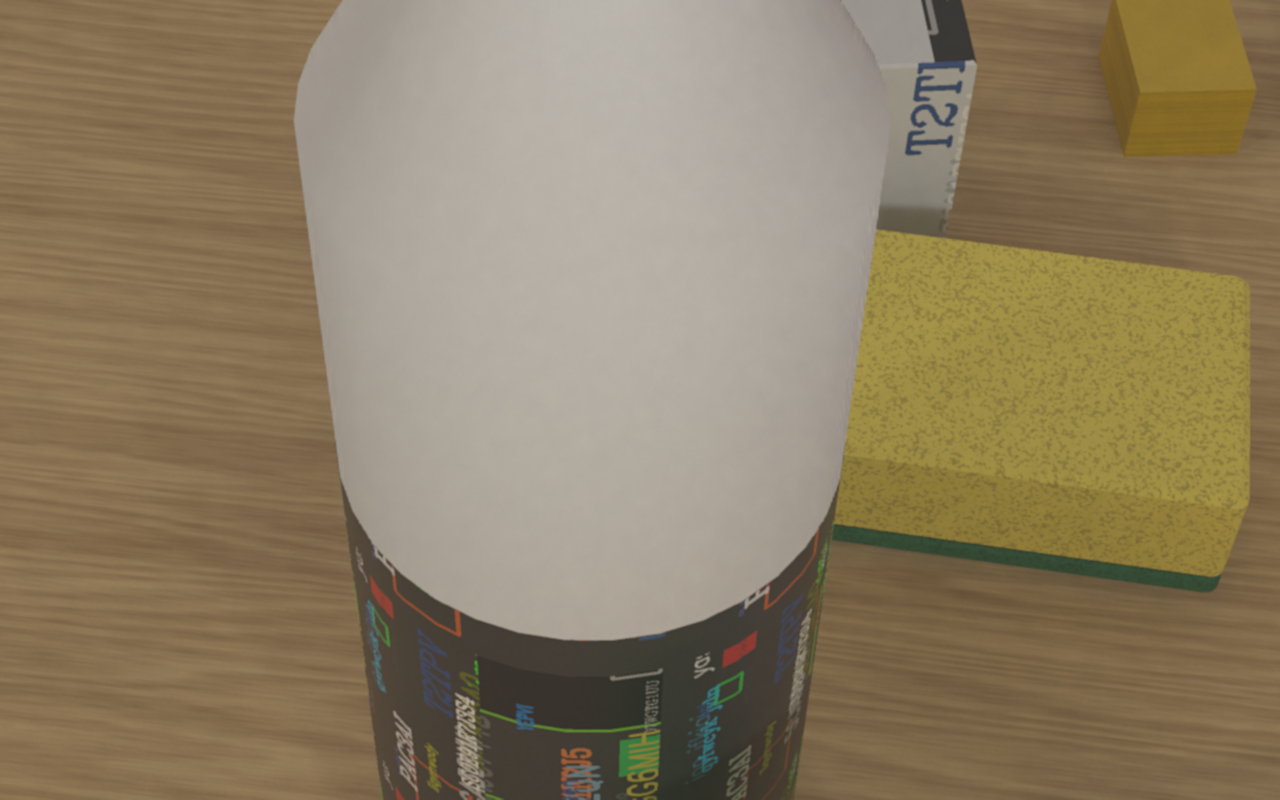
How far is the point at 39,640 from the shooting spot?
22.38 inches

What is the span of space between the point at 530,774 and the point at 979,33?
1.150 feet

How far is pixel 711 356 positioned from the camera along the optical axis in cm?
33.7

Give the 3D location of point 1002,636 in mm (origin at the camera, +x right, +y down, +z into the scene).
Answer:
(87, 57, 575)

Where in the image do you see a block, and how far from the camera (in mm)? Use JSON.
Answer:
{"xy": [1176, 77], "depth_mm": 658}

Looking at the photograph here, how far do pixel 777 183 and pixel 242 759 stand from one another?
0.271 metres

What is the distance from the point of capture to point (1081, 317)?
1.928 feet

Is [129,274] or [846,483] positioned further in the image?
[129,274]

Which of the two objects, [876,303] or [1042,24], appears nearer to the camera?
[876,303]

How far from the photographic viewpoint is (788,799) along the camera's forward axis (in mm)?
485

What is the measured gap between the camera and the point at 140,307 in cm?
63.3

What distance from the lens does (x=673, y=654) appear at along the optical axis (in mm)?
396

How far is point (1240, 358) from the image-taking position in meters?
0.580

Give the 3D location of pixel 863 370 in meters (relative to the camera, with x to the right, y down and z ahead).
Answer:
(0.054, -0.007, 0.576)

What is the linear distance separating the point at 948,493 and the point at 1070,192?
0.135 m

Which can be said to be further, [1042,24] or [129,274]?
[1042,24]

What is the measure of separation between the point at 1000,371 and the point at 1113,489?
4.1cm

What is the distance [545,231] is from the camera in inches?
12.69
